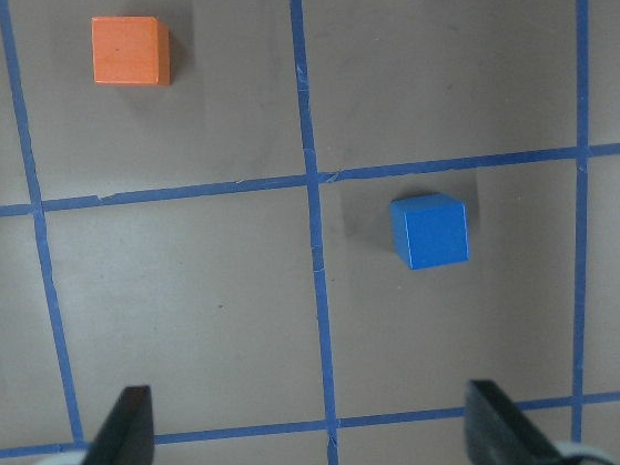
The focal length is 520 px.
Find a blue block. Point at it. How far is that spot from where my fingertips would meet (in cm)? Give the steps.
Where the fingertips would meet: at (305, 394), depth ~ 16.0 cm
Blue block: at (428, 224), depth ~ 41.1 cm
Forward = object depth - fingertip depth = 41.1 - 16.0 = 25.1 cm
Right of the fingertips ~ 11.7 cm
Down from the fingertips ~ -4.5 cm
Straight-line distance = sqrt(forward**2 + right**2 + down**2) = sqrt(25.1**2 + 11.7**2 + (-4.5)**2) = 28.1 cm
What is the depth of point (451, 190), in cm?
45.5
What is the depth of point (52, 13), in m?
0.428
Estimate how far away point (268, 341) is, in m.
0.482
